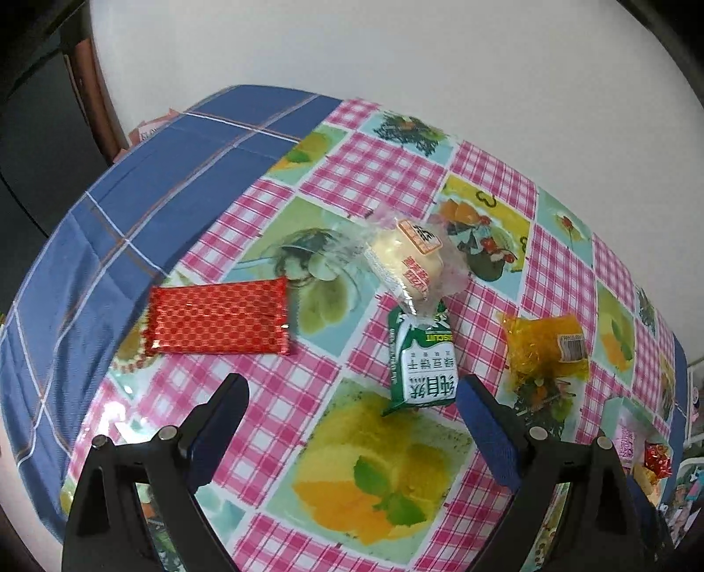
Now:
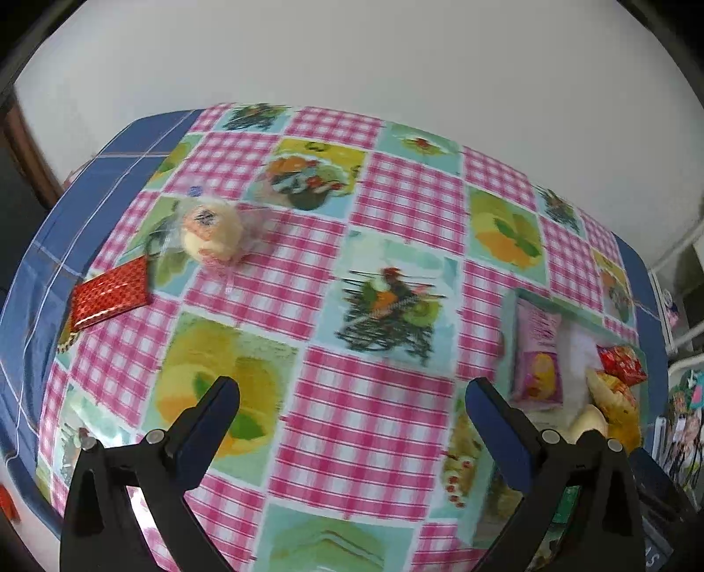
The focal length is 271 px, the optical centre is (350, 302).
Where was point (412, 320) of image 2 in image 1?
[554, 415]
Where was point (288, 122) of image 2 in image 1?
[452, 156]
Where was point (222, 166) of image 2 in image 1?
[382, 186]
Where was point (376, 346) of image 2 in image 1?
hidden
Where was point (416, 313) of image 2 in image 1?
[557, 409]
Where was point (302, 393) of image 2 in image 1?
[468, 482]
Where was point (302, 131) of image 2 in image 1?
[469, 173]
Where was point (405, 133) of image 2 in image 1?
[555, 207]
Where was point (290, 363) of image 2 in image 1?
[464, 453]
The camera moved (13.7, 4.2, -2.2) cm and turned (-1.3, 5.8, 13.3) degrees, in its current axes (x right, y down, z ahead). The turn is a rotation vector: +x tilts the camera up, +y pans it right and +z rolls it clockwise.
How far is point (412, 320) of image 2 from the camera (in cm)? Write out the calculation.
Match in image 1: (554, 415)
Lens distortion: too large to triangulate
Depth by eye ≈ 22.5 cm
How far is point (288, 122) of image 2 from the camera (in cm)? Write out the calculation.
Match in image 1: (452, 156)
Lens distortion: too large to triangulate
Depth by eye ≈ 30.8 cm
